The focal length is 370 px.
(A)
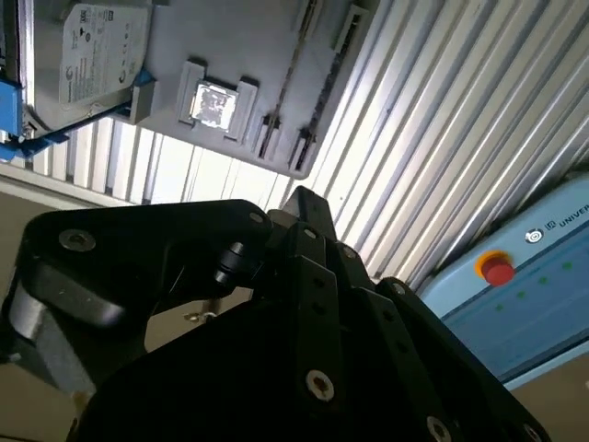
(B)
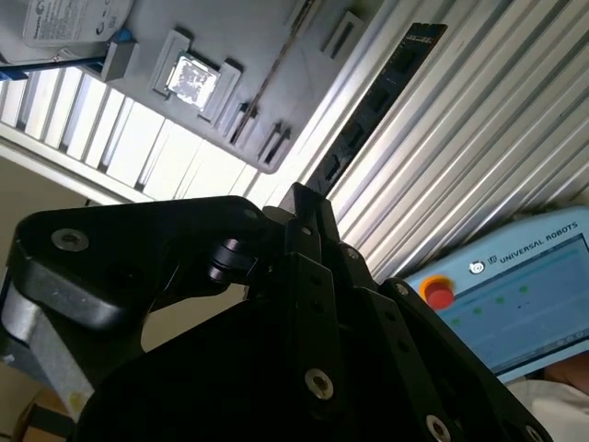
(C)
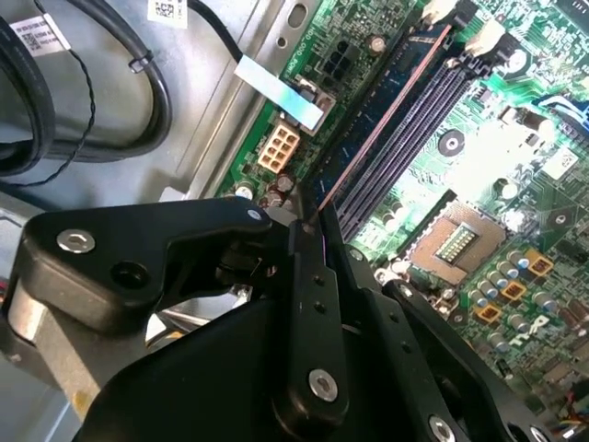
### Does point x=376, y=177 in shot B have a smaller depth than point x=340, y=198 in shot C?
no

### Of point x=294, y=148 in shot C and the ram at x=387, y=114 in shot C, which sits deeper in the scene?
point x=294, y=148 in shot C

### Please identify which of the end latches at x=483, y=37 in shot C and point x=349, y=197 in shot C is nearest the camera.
the end latches at x=483, y=37 in shot C

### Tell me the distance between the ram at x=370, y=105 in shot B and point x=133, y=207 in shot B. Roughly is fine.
roughly 10 cm

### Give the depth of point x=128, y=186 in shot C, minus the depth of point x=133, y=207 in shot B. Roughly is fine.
9 cm

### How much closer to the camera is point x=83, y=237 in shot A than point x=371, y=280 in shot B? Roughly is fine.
4 cm

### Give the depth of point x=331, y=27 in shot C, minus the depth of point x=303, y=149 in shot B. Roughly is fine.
-22 cm

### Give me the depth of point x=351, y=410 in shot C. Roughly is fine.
roughly 7 cm

